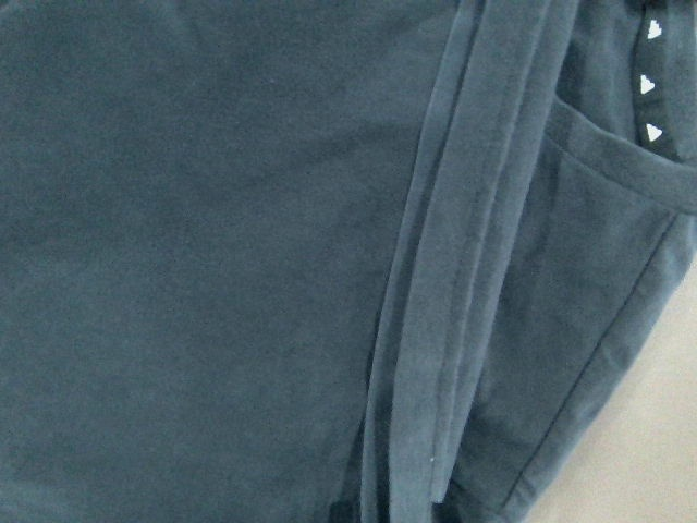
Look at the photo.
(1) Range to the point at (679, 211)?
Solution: approx. 7.1 in
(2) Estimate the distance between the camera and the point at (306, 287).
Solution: approx. 7.3 in
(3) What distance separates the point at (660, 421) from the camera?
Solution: approx. 7.3 in
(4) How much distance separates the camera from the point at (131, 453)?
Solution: approx. 7.0 in
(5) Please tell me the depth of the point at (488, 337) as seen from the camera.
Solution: approx. 7.0 in
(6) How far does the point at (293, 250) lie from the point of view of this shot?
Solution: approx. 7.3 in
